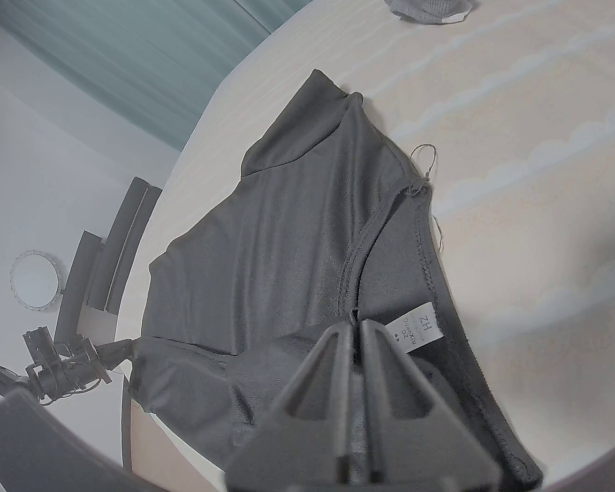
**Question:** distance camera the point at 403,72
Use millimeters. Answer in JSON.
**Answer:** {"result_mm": 190}

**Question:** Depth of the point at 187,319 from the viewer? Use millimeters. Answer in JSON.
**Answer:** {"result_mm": 321}

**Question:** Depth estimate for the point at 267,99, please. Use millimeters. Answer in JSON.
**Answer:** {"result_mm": 432}

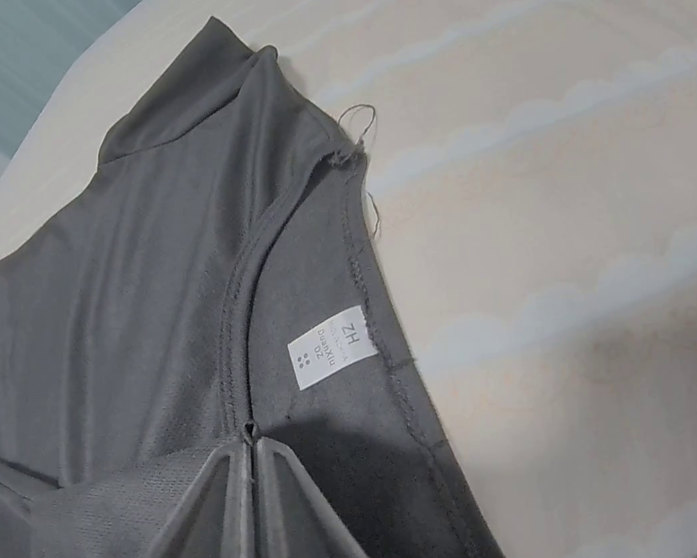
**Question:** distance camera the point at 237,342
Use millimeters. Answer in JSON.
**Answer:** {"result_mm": 135}

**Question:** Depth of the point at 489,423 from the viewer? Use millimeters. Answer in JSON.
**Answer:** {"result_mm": 103}

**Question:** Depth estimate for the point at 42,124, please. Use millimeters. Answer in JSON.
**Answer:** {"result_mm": 618}

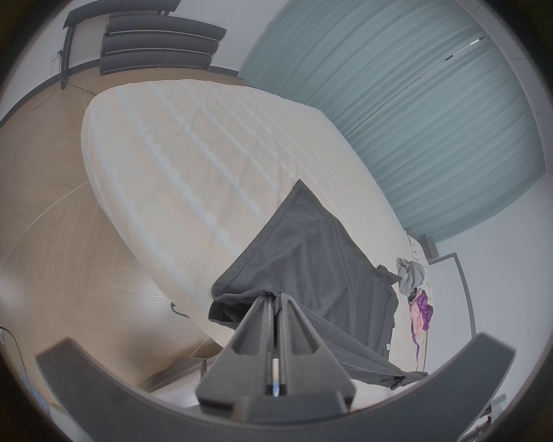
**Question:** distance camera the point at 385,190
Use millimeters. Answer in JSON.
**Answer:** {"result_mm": 1421}

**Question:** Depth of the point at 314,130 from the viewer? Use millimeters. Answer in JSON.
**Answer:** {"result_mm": 660}

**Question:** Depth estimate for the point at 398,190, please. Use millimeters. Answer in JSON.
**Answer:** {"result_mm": 1340}

